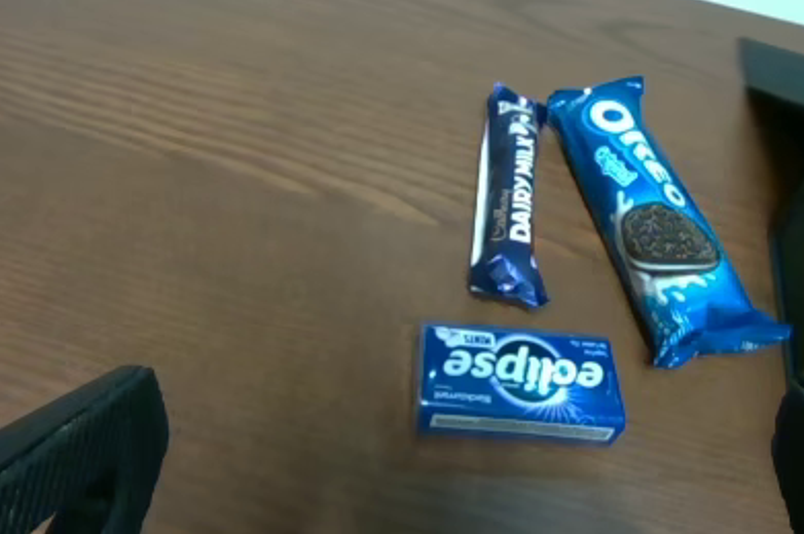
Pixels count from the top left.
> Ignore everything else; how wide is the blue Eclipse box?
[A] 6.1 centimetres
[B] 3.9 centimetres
[B]
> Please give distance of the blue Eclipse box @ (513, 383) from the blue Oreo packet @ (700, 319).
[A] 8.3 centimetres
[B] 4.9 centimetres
[A]
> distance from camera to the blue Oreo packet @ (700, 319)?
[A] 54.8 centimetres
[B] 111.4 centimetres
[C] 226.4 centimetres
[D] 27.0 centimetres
[D]
